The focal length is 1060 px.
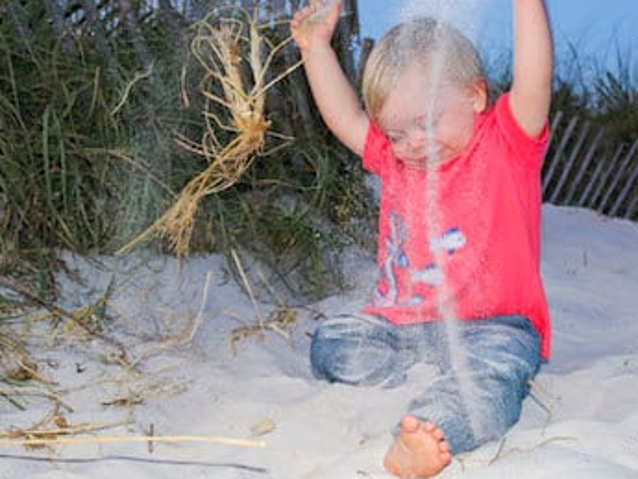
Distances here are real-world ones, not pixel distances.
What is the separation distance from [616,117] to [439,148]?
17.3ft

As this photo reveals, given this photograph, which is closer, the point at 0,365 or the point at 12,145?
the point at 0,365

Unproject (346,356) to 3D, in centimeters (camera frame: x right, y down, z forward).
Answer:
(7, 28, 257)

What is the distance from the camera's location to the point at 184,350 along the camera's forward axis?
2.92 meters

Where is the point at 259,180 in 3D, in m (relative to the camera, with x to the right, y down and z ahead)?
(-0.20, -0.20, 3.67)

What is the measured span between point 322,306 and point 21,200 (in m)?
0.98

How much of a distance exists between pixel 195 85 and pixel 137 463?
188 cm

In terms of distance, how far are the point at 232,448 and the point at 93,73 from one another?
1.76 metres

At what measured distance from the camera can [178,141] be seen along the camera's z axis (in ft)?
11.0

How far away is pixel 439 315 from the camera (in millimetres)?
2606

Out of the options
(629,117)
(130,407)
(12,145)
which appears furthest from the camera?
(629,117)

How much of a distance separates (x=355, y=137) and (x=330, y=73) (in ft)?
0.60

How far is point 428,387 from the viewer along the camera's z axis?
7.52 feet

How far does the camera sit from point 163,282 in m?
3.38

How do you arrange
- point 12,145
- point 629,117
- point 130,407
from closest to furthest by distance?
point 130,407, point 12,145, point 629,117

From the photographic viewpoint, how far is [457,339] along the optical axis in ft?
8.25

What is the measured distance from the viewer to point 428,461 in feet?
6.42

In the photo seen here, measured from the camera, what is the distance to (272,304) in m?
3.40

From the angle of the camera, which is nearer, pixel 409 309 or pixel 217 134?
pixel 409 309

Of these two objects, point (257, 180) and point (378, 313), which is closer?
point (378, 313)

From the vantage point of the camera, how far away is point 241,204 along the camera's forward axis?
354 centimetres

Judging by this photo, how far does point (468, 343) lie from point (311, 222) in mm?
1273

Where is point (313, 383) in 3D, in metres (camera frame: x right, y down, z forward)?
(-0.01, 0.35, 2.62)
